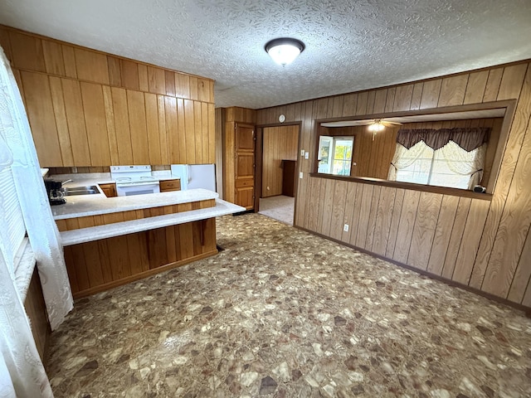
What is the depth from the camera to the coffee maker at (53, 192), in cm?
223.4
